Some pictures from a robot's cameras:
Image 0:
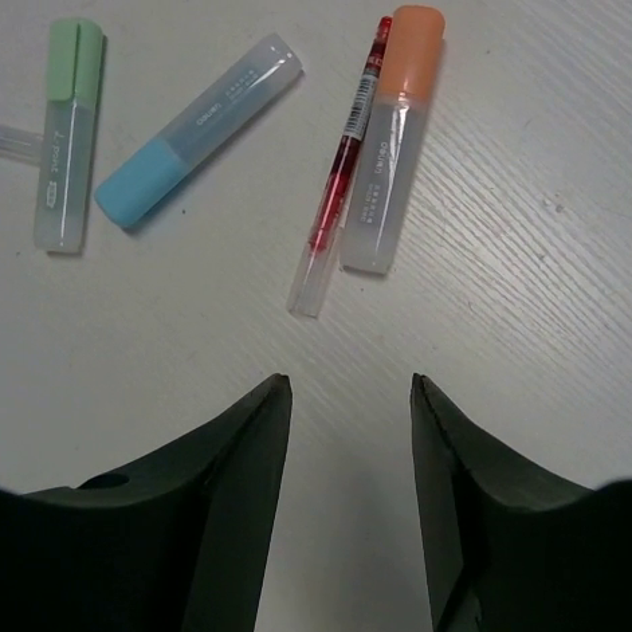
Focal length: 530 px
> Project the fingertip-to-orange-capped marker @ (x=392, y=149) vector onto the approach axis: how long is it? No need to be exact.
5 inches
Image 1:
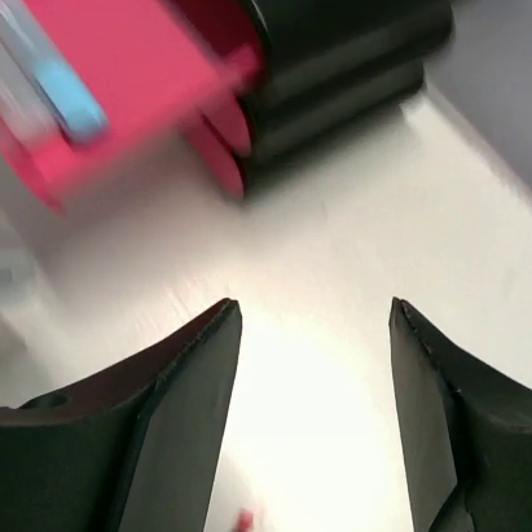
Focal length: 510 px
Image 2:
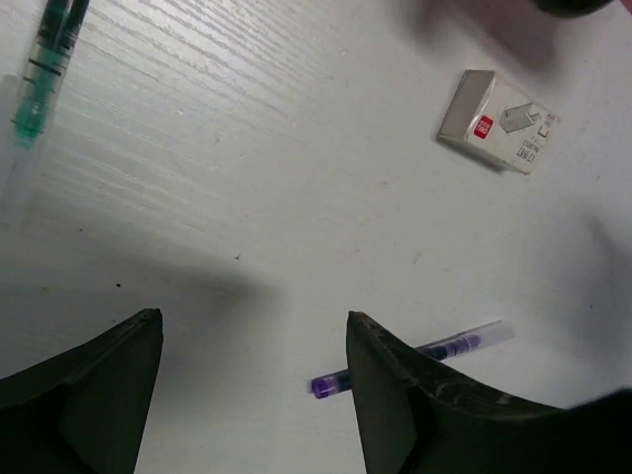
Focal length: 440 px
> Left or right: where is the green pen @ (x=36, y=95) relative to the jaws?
left
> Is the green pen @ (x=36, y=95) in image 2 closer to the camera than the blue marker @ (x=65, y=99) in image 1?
yes
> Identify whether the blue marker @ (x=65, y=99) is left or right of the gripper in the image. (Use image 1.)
left
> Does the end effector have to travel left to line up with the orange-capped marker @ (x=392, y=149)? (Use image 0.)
no
